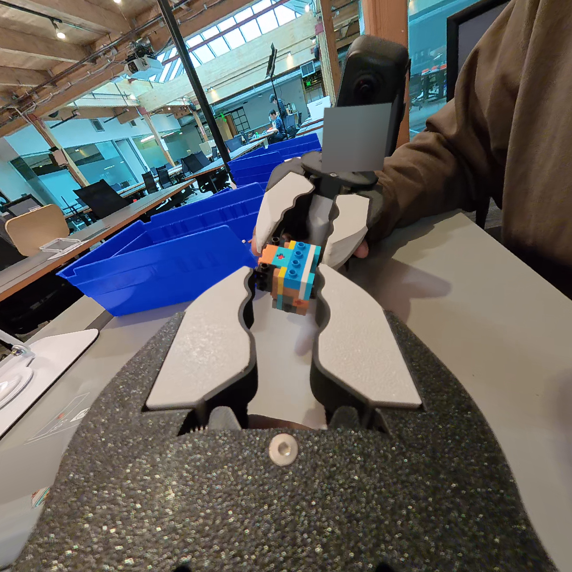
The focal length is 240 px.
the depth at the spot at (x=326, y=17)?
a: 428 centimetres b: 228 centimetres
a: 428 centimetres
Tell me if the grey table at (x=464, y=309) is nearer to the camera than 50 centimetres.
a: No b: Yes
b: Yes
what is distance between the grey table at (x=464, y=309) and the brick block at (x=289, y=274)
a: 18 centimetres b: 6 centimetres c: 10 centimetres d: 3 centimetres
a: 18 centimetres
Along the viewing direction, how far away is the brick block at (x=289, y=274)?
a: 4 centimetres b: 8 centimetres c: 13 centimetres d: 3 centimetres
c: 13 centimetres
Which sits in front relative to the camera, the spot at (x=27, y=316) or the spot at (x=319, y=244)?
a: the spot at (x=319, y=244) b: the spot at (x=27, y=316)
a: the spot at (x=319, y=244)
